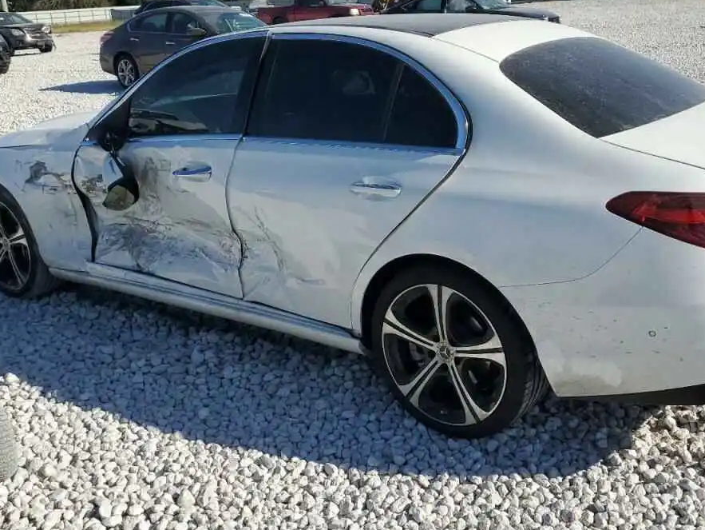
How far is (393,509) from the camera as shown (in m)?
3.05

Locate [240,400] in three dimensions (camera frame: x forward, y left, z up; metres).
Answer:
(3.87, 0.52, -0.63)

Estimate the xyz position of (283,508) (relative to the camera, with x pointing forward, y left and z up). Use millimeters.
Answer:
(3105, 259, -913)

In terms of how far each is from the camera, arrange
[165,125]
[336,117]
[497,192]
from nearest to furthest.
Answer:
[497,192]
[336,117]
[165,125]

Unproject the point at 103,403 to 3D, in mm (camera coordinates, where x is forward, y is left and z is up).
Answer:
(3951, 1182, -654)

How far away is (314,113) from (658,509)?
7.07 ft

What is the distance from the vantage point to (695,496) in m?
2.94

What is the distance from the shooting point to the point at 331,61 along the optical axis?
3699 mm

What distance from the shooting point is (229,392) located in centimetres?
393

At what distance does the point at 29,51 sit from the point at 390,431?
27.9 metres

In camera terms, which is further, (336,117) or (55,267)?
(55,267)

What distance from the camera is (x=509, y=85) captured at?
315cm

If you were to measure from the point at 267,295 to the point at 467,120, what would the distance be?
1.30 metres

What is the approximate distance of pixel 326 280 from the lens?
11.7ft

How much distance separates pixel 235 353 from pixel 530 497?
1838mm

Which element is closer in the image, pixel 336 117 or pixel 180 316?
pixel 336 117

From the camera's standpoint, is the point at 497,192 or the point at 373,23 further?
the point at 373,23

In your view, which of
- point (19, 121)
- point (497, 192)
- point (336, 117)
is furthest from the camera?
point (19, 121)

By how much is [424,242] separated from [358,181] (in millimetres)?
427

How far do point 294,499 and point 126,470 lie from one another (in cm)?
75

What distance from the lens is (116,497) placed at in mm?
3252

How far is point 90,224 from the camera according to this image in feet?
15.1

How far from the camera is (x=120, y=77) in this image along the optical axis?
49.1ft
